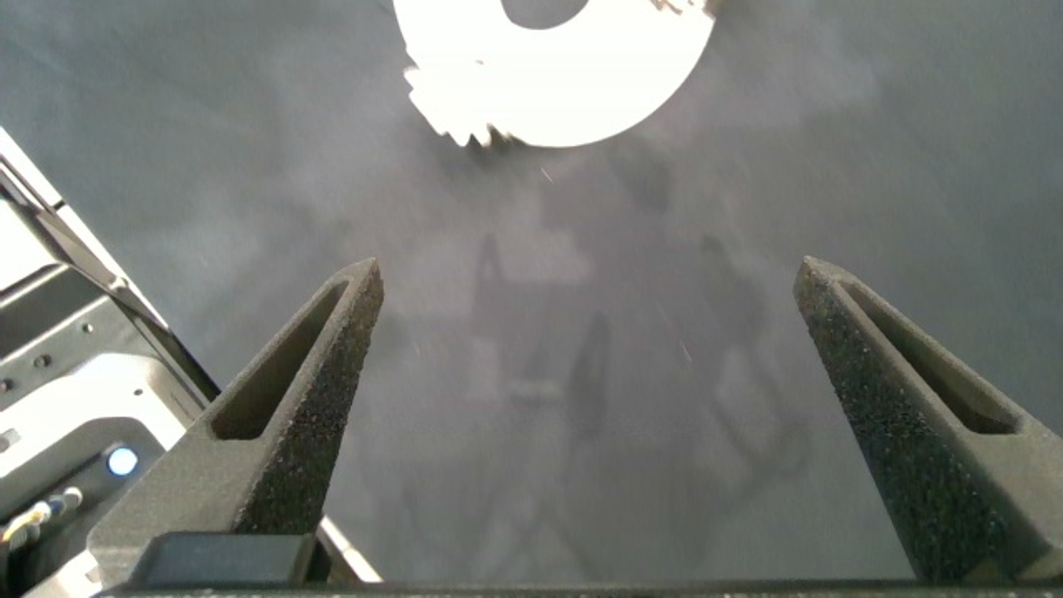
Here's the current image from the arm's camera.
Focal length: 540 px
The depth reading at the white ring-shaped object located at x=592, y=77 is 237 millimeters.
